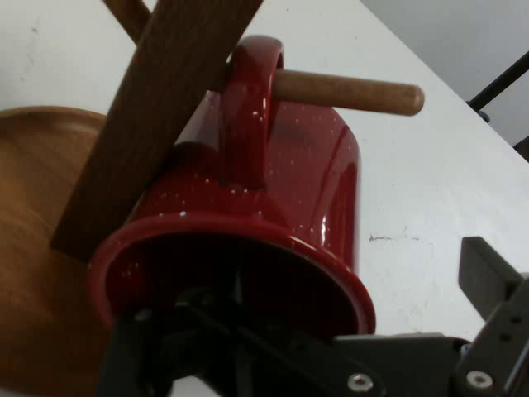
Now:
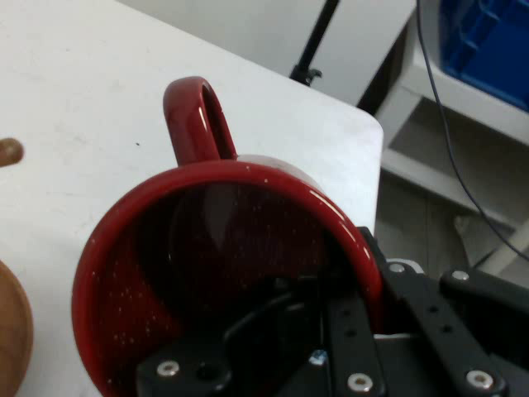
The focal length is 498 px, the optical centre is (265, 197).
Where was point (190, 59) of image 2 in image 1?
[394, 56]
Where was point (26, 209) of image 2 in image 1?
hidden
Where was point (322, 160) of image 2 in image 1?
[500, 208]
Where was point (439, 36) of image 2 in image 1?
out of view
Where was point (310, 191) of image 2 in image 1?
moved
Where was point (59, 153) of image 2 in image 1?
hidden
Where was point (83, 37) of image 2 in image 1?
out of view
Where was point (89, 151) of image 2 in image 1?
hidden
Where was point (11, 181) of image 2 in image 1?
hidden
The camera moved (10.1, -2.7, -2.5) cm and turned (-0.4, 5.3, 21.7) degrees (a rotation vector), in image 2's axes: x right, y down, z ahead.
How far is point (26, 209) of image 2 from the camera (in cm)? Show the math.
Same point in image 1: hidden, so can't triangulate
Depth ≈ 35.0 cm
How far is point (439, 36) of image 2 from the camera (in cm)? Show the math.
Same point in image 1: out of view, so can't triangulate
Depth ≈ 107.6 cm
